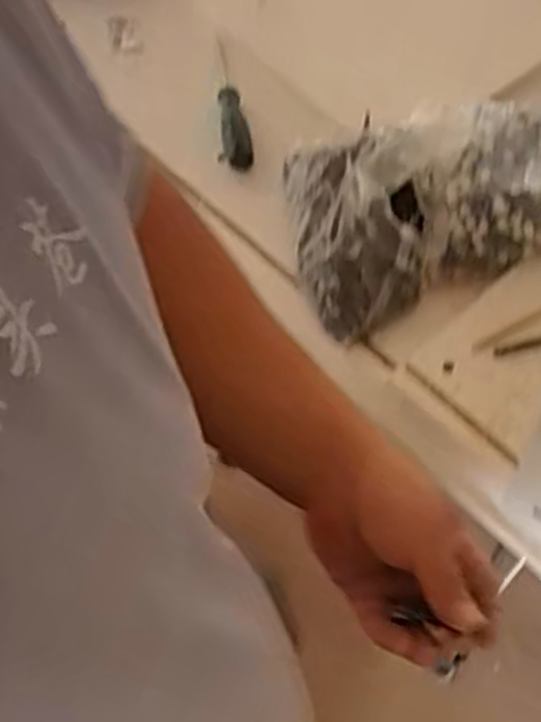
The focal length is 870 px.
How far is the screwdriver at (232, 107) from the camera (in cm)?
97.4
